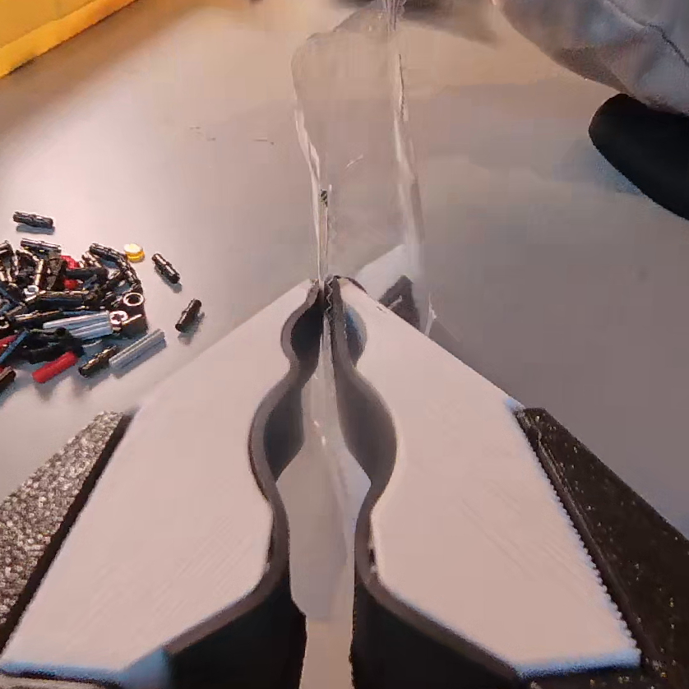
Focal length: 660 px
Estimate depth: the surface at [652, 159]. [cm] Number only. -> 36
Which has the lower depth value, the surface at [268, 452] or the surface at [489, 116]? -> surface at [268, 452]
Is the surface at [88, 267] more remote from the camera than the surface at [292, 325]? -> yes
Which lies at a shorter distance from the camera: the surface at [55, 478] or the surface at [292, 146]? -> surface at [55, 478]
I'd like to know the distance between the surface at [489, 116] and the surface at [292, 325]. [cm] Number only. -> 33
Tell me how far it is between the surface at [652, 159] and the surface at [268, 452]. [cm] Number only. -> 34
